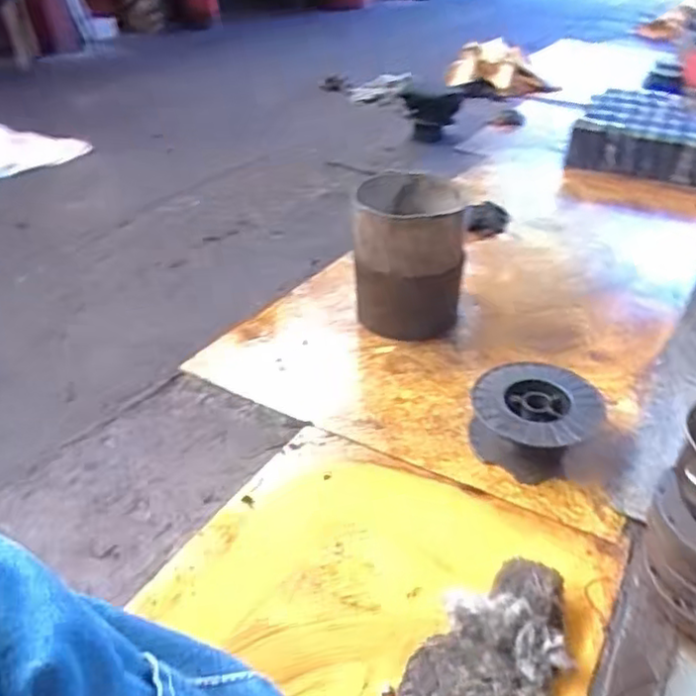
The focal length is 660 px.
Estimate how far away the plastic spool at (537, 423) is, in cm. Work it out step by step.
Edge pixels: (469, 423), (604, 423)
Actual size ≈ 25.6 cm
Size in the image = 604 - 469 = 135 px
Distance from the camera = focal length · actual size / size in the image = 660 · 25.6 / 135 = 125.2 cm
